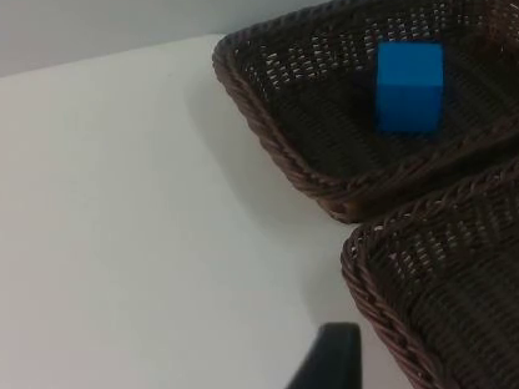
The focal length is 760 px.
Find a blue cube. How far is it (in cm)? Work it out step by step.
Location: (411, 66)
Endpoints: (409, 43), (409, 132)
Size in the image = 132 - 43 = 89 px
True size ≈ 6.9 cm
Depth = focal length * true size / size in the image = 760 * 6.9 / 89 = 58.9 cm
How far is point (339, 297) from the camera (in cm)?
51.3
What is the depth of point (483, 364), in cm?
46.7
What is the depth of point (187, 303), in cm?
50.4
